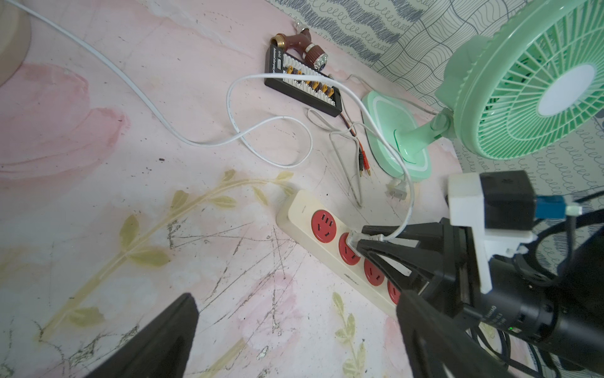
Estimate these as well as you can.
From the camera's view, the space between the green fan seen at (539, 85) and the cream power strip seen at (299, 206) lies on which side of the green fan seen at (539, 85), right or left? left
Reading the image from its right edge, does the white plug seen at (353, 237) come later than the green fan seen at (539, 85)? yes
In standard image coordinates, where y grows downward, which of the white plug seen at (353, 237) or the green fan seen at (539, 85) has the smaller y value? the green fan
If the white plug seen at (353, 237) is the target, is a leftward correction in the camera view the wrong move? yes
